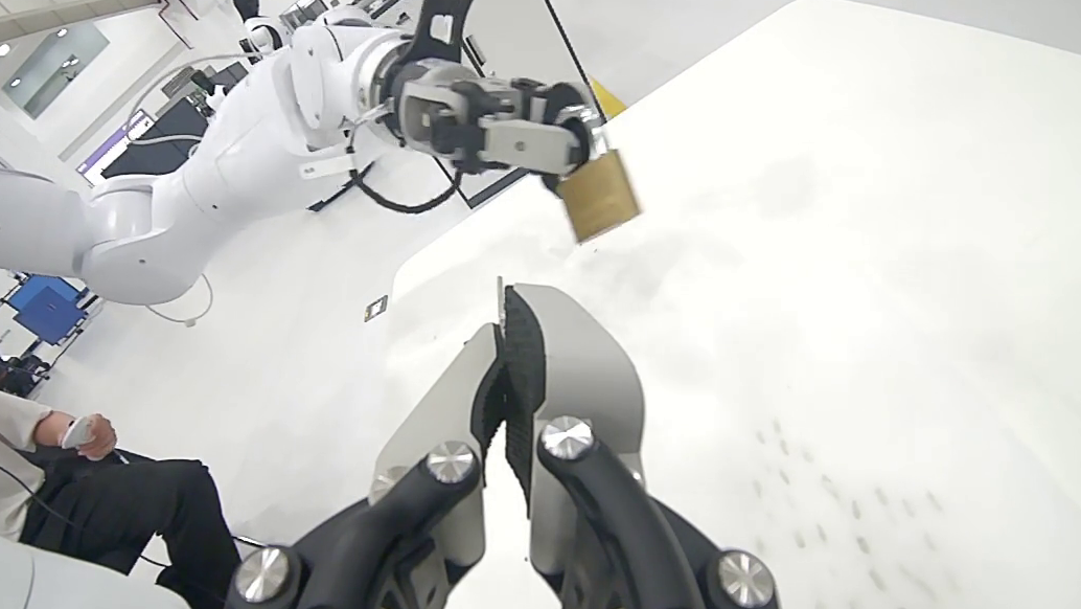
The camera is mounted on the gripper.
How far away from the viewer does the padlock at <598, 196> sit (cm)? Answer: 24.8
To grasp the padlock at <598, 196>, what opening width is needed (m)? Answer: 0.034
